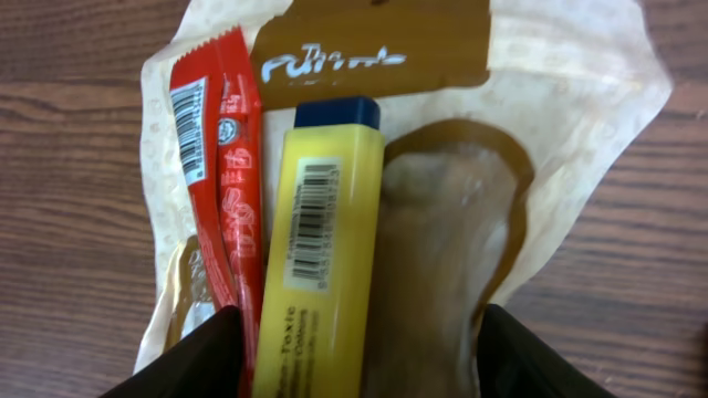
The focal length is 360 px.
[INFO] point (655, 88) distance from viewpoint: 11.0 cm
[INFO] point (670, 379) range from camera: 10.7 cm
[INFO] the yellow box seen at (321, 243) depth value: 8.6 cm
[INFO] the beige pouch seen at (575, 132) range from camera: 11.0 cm
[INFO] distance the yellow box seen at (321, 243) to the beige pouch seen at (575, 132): 8.6 cm
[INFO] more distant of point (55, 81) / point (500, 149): Point (55, 81)
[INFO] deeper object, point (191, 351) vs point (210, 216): Point (210, 216)
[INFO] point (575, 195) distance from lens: 11.1 cm
